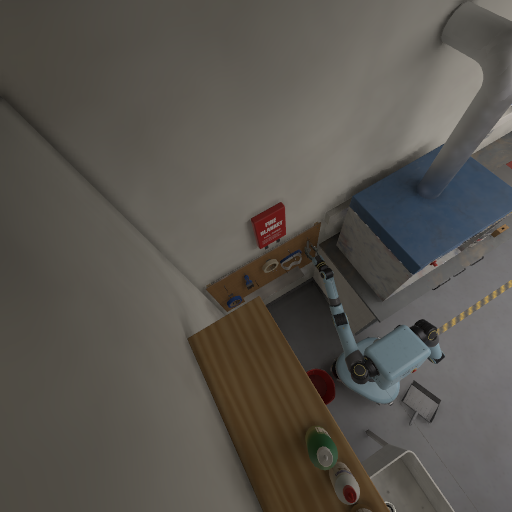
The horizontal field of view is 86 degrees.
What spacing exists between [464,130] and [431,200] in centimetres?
43.3

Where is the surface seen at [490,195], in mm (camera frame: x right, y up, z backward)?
(1230, 317, -1443)

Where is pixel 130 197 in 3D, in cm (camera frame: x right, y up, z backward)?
(-40.4, 18.8, -88.5)

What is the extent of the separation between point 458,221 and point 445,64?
2.353 ft

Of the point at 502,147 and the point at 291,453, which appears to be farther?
the point at 502,147

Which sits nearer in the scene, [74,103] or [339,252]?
[74,103]

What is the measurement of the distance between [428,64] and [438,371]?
7.838 ft

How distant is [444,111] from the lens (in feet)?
4.884

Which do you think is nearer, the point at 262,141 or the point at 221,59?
the point at 221,59

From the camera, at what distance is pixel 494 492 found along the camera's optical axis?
6.728ft

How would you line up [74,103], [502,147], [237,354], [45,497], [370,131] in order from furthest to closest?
[502,147]
[370,131]
[237,354]
[74,103]
[45,497]

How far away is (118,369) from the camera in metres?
0.411

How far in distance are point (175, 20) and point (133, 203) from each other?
0.517m

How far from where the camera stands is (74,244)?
1.617 ft

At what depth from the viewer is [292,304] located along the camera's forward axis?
2811 mm

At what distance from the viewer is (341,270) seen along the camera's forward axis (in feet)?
6.610

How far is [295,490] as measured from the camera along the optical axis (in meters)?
0.659

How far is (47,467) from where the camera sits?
0.233 meters

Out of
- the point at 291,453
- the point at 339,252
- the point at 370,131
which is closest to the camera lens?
the point at 291,453

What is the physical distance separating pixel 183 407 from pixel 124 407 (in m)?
0.207

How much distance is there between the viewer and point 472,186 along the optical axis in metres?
1.477

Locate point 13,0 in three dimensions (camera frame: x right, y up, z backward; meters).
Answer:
(-0.401, 0.422, -0.455)

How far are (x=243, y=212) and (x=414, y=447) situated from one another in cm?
239.0
